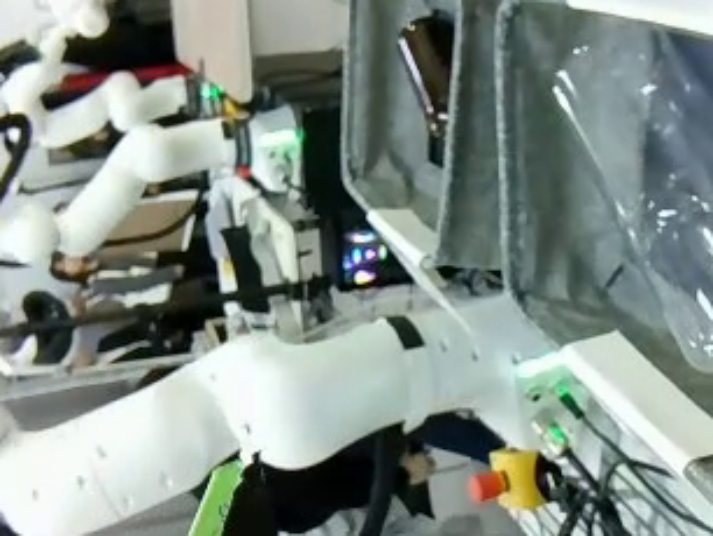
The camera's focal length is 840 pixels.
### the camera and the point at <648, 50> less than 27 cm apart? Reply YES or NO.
NO.

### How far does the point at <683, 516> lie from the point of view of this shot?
77.2 cm.

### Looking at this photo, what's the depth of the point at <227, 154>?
212.9 cm.

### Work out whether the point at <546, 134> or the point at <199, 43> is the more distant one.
The point at <199, 43>.

